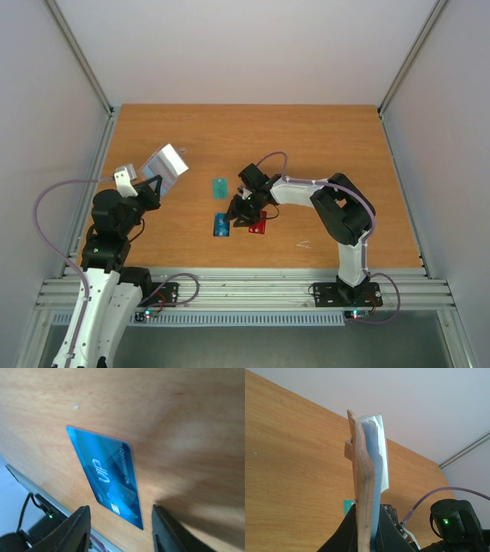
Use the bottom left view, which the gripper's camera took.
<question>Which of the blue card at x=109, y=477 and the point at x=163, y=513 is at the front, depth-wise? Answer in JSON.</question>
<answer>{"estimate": "point at x=163, y=513"}</answer>
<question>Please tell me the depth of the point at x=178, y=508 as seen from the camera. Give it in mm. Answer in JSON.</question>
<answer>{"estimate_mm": 84}</answer>
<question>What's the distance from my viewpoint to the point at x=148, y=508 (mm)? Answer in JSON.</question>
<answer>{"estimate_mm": 103}</answer>
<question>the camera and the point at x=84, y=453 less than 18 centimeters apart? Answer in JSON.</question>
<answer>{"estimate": true}</answer>
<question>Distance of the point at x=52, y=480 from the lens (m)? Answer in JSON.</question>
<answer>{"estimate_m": 0.229}</answer>
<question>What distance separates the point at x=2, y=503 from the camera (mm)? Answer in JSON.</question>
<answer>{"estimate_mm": 554}</answer>
